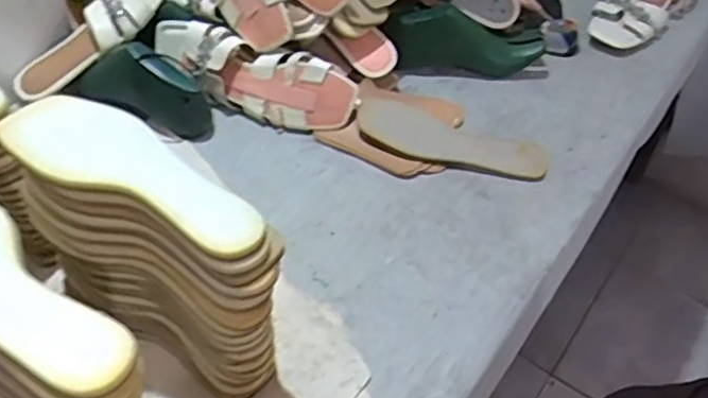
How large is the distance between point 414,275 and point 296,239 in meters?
0.138

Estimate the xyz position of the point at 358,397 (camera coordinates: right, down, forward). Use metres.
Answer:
(0.004, 0.184, 0.637)

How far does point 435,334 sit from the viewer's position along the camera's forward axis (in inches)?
26.90

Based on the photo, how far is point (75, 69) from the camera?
88.0 cm

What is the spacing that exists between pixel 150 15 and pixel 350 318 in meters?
0.470

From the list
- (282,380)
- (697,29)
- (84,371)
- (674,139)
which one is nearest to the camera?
(84,371)

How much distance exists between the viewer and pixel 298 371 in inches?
25.80

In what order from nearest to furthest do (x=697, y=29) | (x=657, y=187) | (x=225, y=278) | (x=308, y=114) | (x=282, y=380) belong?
1. (x=225, y=278)
2. (x=282, y=380)
3. (x=308, y=114)
4. (x=697, y=29)
5. (x=657, y=187)

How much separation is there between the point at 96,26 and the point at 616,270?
1.252m

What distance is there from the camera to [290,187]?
82.7 cm

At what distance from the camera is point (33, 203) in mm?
578

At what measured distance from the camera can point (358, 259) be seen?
751mm

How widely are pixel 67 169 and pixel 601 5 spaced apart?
765 millimetres

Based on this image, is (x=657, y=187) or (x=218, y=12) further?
(x=657, y=187)

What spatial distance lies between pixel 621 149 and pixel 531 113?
12.7 centimetres

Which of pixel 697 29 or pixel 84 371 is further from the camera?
pixel 697 29

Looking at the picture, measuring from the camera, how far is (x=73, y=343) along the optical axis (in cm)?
43.2

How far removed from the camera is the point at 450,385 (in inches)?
25.41

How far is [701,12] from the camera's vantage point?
1.025 metres

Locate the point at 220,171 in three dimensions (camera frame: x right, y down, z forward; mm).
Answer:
(-159, -33, 820)

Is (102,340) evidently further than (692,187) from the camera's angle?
No

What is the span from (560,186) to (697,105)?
717mm

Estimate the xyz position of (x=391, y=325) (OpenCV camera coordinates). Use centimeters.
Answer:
(3.8, 12.8, 69.4)
